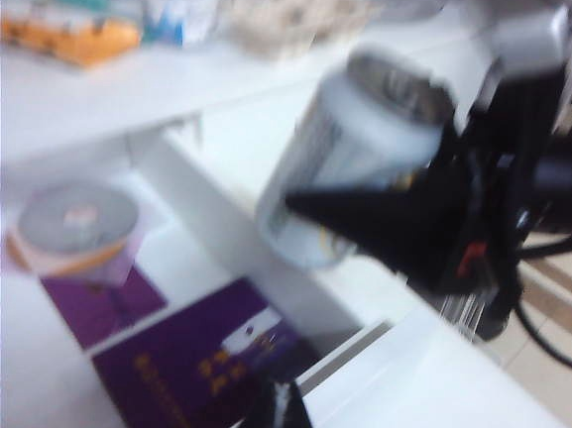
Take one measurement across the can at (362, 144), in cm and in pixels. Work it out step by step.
Actual size ≈ 12.1 cm
Edges: (294, 264), (406, 68)
Size in the image = sqrt((406 - 294)^2 + (264 - 68)^2) = 226 px
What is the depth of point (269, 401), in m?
0.088
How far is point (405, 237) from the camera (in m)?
0.207
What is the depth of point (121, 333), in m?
0.409
